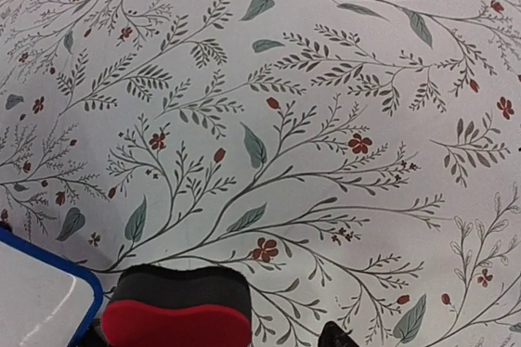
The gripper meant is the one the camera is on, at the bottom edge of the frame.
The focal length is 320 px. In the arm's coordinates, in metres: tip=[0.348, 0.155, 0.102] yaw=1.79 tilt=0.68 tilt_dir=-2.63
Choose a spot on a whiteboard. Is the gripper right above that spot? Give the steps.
Whiteboard: pixel (10, 305)
Where the gripper would land: (229, 340)
Error right in the picture: about -0.146 m
Error up in the picture: about -0.011 m (as if seen from straight overhead; perspective puts the point's pixel above the landing spot)
Picture right, in the arm's axes = (cos(yaw), sin(yaw)) = (cos(1.79), sin(1.79)) = (-0.217, 0.976)
Picture up, in the arm's axes = (-sin(yaw), cos(yaw)) = (-0.976, -0.217)
Move = error right * picture right + error up * picture up = -0.146 * (-0.217, 0.976) + (-0.011) * (-0.976, -0.217) = (0.042, -0.140) m
Goal = tip + move = (0.348, 0.155) + (0.042, -0.140) = (0.390, 0.015) m
Length of the move = sqrt(0.042^2 + (-0.140)^2) = 0.146 m
Lined up (within 0.02 m)? 0.146 >= 0.02, so no
